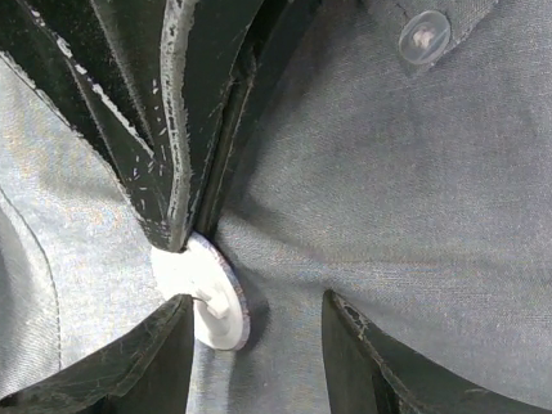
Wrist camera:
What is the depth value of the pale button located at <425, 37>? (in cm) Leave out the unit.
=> 11.9
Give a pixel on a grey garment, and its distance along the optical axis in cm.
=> <457, 223>, 13.6 centimetres
